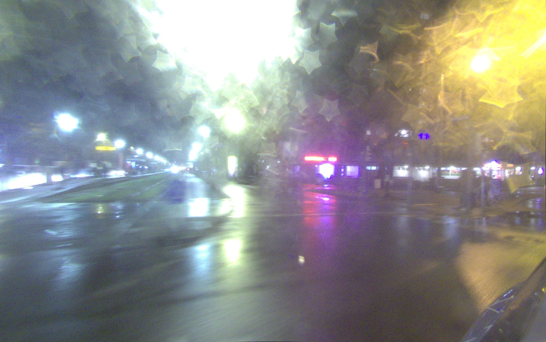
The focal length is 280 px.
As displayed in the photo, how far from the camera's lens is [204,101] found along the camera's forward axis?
6.64m

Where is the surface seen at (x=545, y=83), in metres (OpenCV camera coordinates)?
(38.64, -11.32, 39.43)

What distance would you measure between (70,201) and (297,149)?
43.6 m

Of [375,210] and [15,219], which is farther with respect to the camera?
[375,210]

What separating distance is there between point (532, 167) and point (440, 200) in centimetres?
4097

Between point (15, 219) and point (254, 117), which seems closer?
point (15, 219)

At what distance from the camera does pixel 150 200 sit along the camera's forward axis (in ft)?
20.1

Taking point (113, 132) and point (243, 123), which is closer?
point (243, 123)

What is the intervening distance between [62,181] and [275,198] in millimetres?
16724

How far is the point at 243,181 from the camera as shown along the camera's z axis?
130ft

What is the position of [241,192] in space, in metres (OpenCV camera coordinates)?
(-1.99, 1.68, 20.08)

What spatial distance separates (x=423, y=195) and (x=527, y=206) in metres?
4.97

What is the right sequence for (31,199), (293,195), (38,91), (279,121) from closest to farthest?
(31,199)
(293,195)
(38,91)
(279,121)

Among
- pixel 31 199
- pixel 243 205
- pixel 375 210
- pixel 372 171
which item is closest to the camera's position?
pixel 375 210

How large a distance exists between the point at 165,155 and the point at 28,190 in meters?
14.4

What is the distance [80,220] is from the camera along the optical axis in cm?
798

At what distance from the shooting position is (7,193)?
48.9 ft

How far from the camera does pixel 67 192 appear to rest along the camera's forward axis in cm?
1651

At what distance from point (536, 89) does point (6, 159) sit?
7445 cm

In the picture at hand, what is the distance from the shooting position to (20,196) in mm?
13539

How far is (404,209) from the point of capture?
472 inches

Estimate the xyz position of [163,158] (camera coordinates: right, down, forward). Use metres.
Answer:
(-2.38, -0.19, 6.33)

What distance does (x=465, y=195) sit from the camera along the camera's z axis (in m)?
12.3
